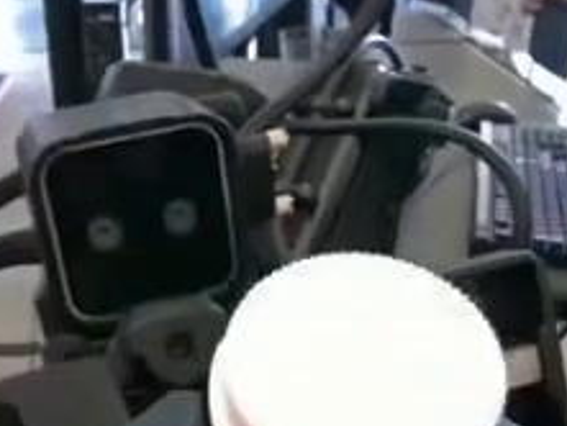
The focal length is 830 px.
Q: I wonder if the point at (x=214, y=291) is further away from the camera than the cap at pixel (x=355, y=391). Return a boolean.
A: true
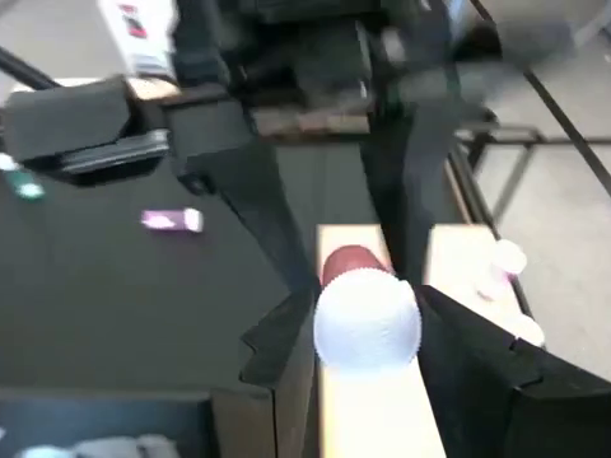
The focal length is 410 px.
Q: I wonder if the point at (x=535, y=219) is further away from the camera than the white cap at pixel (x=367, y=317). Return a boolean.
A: true
